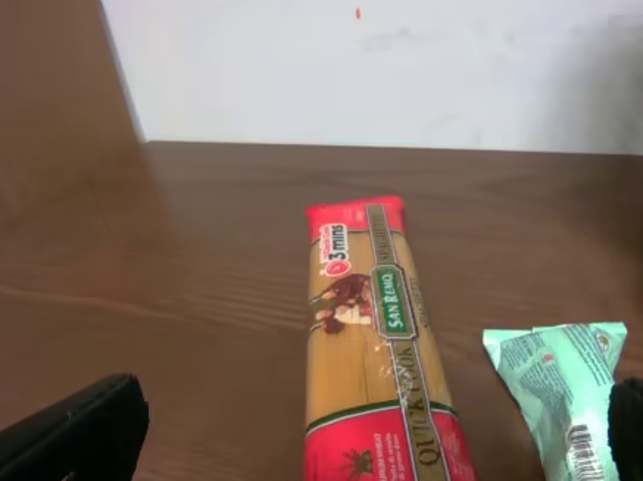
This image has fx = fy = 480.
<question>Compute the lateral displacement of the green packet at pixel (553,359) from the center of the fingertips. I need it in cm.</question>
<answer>My estimate is 9.8 cm to the right.</answer>
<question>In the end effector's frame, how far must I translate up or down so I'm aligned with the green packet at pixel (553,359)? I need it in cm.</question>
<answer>You'd move 10.5 cm down.</answer>
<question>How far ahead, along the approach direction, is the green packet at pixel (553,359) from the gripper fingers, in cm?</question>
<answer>Still 13.3 cm.</answer>
